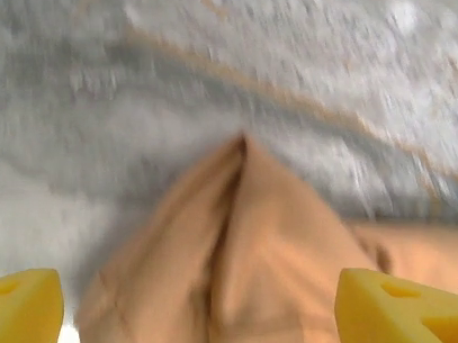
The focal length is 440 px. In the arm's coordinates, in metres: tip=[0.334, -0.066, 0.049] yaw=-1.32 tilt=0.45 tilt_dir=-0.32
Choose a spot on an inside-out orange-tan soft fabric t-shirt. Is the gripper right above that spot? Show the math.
Inside-out orange-tan soft fabric t-shirt: pixel (213, 304)
Going straight down, the gripper lands at: (174, 253)
Offset right in the picture ≈ 0.010 m
Offset up in the picture ≈ -0.014 m
Picture right, in the arm's axes = (cos(yaw), sin(yaw)) = (cos(-1.32), sin(-1.32)) = (0.248, -0.969)
Picture up, in the arm's axes = (-sin(yaw), cos(yaw)) = (0.969, 0.248)
Move = offset right × picture right + offset up × picture up = 0.010 × (0.248, -0.969) + (-0.014) × (0.969, 0.248) = (-0.011, -0.013) m
Goal = tip + move = (0.334, -0.066) + (-0.011, -0.013) = (0.323, -0.079) m
Length of the move = √((-0.011)² + (-0.013)²) = 0.017 m
Lined up (within 0.02 m)? 0.017 < 0.02, so yes
